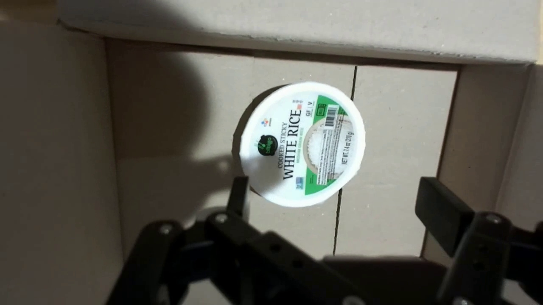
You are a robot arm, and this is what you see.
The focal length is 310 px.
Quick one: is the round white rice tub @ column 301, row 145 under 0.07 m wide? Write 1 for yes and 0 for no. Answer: 0
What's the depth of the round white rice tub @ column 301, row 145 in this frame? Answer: About 33.3 cm
